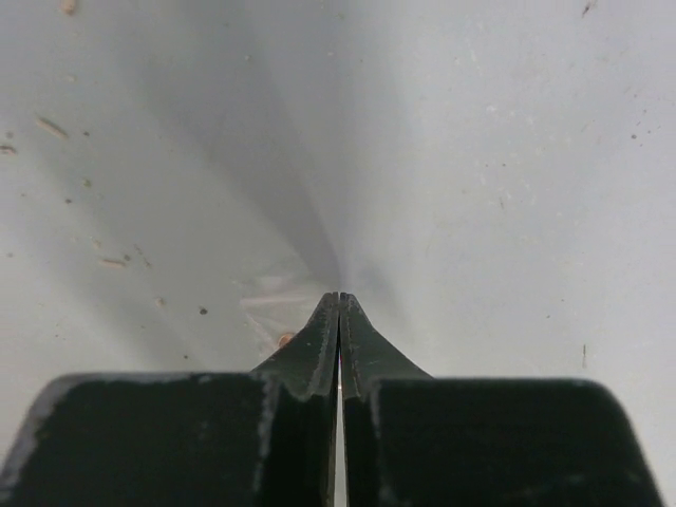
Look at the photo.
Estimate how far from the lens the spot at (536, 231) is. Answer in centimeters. 13.7cm.
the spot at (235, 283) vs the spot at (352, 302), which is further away The spot at (235, 283).
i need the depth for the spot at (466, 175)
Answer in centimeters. 13.0cm.
